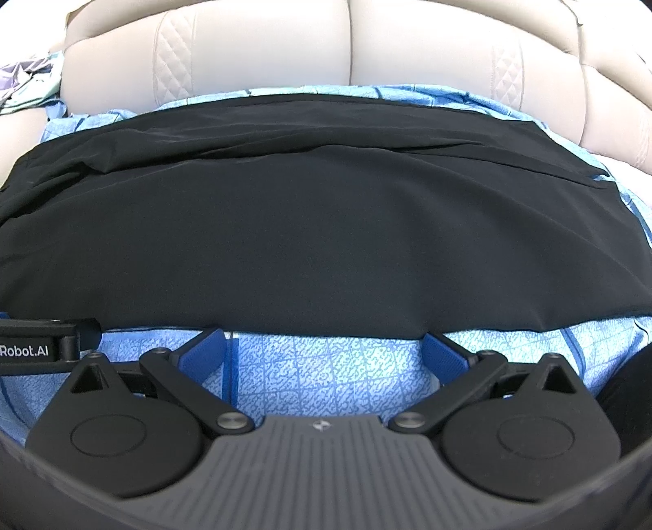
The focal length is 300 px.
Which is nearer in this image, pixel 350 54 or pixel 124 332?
pixel 124 332

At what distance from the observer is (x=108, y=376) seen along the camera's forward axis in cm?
6.4

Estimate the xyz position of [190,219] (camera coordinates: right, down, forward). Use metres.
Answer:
(-0.098, -0.027, 0.214)

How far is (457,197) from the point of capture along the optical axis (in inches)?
9.49

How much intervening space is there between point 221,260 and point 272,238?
3.8 centimetres

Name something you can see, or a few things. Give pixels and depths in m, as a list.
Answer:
- sofa (264, 54): 0.466 m

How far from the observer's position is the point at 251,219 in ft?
0.713

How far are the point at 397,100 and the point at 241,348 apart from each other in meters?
0.437

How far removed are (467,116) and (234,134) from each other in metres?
0.331

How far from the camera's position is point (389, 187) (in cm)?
24.6

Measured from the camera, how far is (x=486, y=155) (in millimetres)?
293

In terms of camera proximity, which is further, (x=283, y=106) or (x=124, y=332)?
(x=283, y=106)

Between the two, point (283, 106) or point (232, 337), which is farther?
point (283, 106)

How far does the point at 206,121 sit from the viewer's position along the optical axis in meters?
0.361

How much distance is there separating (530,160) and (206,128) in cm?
39.7

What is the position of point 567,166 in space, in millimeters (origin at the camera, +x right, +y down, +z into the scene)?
(347, -125, 306)

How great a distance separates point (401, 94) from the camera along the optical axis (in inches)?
18.13

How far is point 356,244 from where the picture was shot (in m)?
0.207
